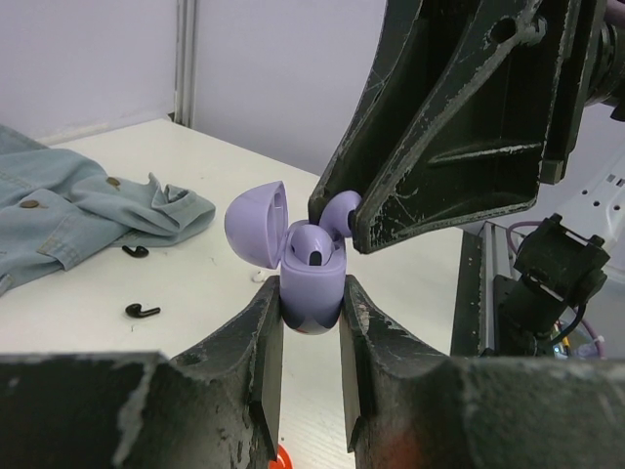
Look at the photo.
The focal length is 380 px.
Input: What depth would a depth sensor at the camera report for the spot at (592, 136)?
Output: 64.9 cm
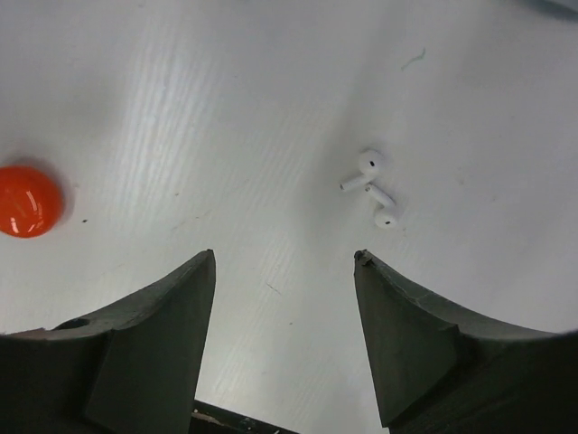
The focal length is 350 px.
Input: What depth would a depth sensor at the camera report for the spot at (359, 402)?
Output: 29.8 cm
